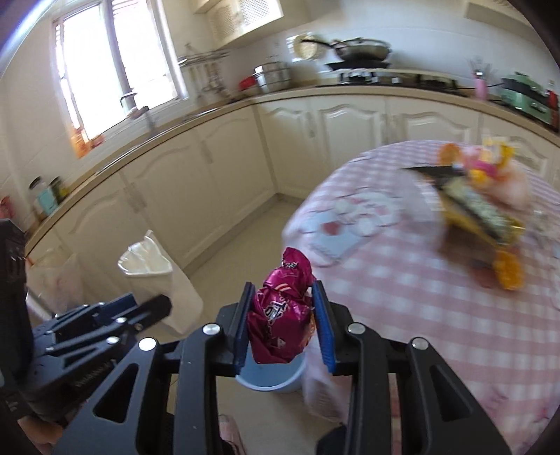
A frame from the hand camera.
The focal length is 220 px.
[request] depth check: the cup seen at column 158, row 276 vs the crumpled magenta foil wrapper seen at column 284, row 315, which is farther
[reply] The cup.
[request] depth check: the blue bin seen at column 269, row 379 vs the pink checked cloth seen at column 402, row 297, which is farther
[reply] The blue bin.
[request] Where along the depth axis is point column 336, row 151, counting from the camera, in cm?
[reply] Roughly 102.6 cm.
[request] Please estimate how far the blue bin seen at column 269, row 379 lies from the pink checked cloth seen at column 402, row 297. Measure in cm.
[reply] Roughly 73.6 cm.
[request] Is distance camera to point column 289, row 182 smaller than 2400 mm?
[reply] Yes.
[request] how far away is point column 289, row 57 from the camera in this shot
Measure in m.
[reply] Roughly 1.273 m.
